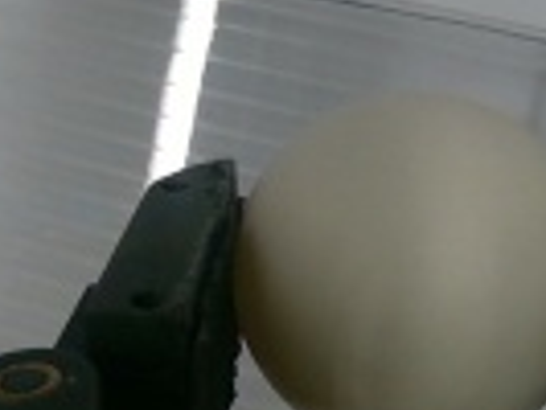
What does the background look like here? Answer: Grey with faint stripes and a bright white strip
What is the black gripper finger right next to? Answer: A pale, round ball
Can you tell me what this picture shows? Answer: A black gripper finger is beside a large, smooth, off-white ball, with a grey striped surface behind them.
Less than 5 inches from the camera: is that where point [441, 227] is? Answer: Yes
